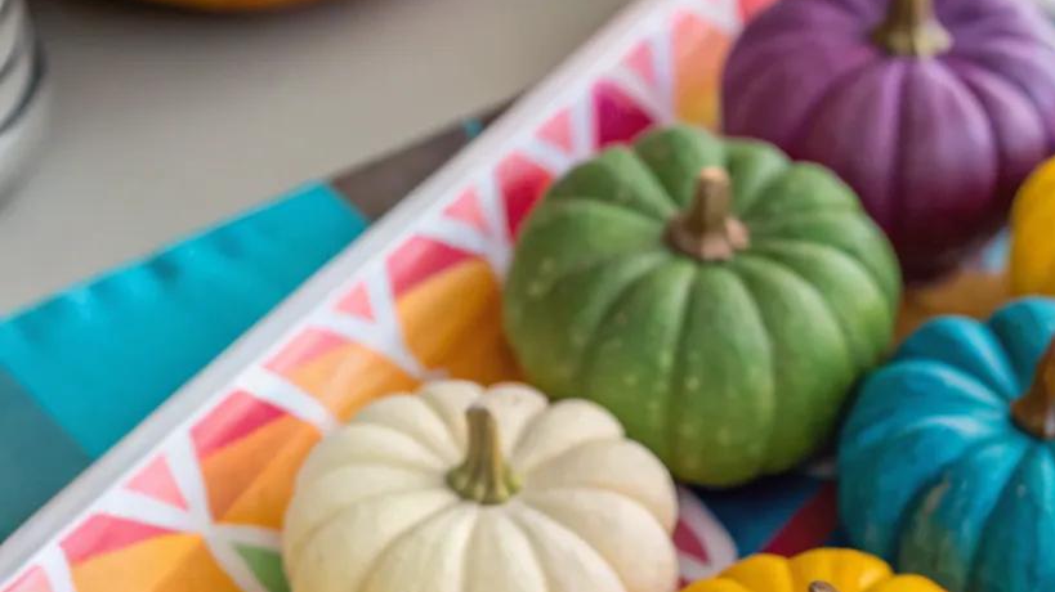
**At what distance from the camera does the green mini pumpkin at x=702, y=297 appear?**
647 millimetres

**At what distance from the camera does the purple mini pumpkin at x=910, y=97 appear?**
695 millimetres

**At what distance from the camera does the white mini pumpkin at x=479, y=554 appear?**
610 millimetres

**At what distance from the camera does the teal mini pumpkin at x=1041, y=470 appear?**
626 millimetres

